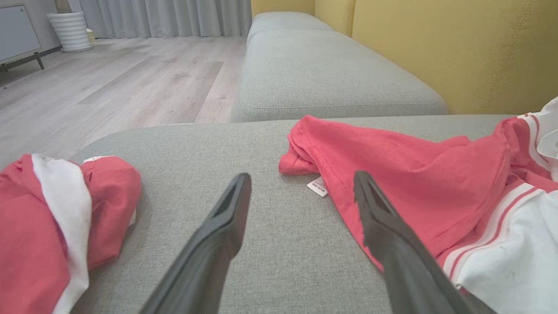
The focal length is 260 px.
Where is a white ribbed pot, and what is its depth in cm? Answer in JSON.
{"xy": [67, 22], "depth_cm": 250.1}
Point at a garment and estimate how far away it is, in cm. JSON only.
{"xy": [505, 200], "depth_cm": 23.0}
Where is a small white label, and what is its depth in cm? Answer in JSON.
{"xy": [315, 185], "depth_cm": 29.2}
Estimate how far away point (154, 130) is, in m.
0.437
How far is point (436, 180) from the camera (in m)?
0.229
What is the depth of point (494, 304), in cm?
17.5
